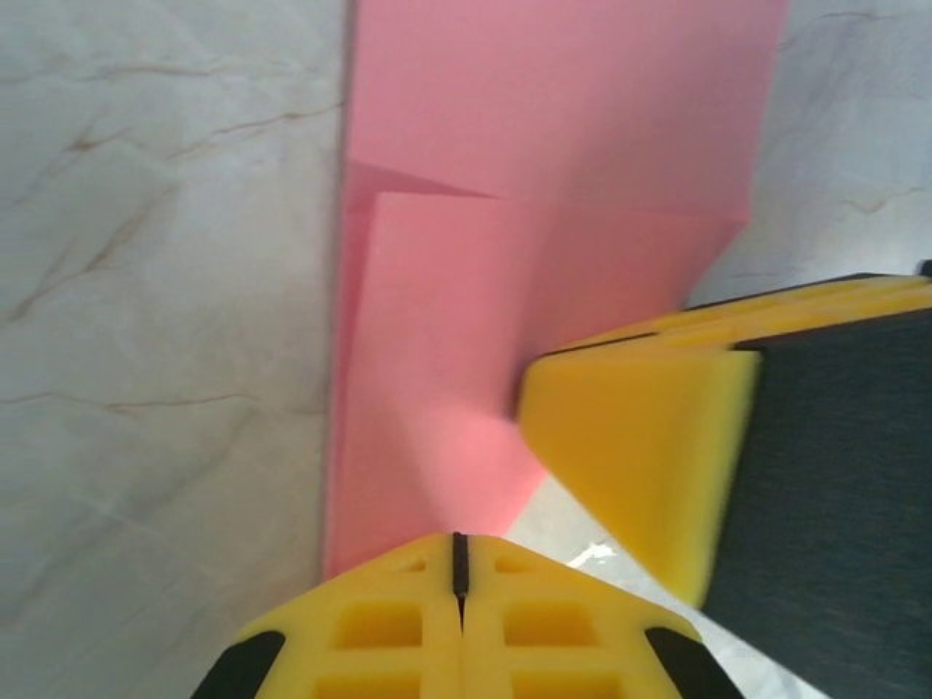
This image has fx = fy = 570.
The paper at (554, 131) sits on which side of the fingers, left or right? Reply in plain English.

Compared with the jaws, the paper at (554, 131) is off to the right.

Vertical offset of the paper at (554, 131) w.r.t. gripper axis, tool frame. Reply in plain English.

Aligning the fingers with the paper at (554, 131), as seen in the wrist camera, takes a vertical move of 6.4 cm up.

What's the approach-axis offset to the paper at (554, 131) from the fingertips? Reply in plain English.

Depth-wise, along the approach, the paper at (554, 131) lies in front of the fingers by 3.1 cm.

